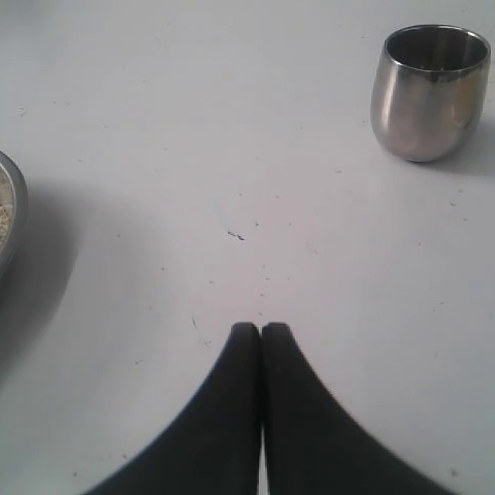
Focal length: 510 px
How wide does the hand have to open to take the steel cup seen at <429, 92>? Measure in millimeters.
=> 70 mm
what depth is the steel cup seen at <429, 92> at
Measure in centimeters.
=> 31.4 cm
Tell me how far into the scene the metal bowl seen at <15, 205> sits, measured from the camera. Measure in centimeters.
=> 30.4 cm
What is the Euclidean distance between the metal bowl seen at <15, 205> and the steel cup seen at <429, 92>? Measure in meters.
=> 0.259 m
